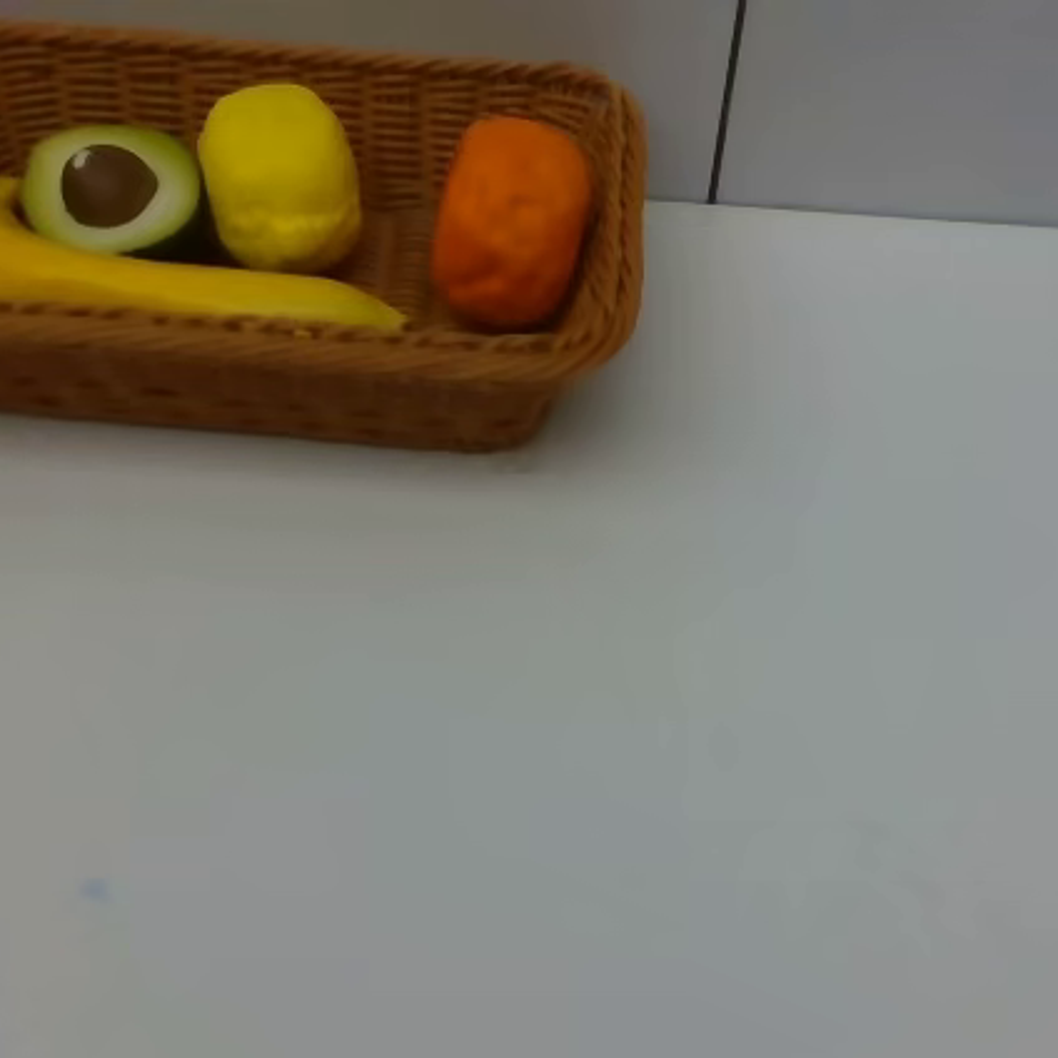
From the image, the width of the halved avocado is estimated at 68 millimetres.
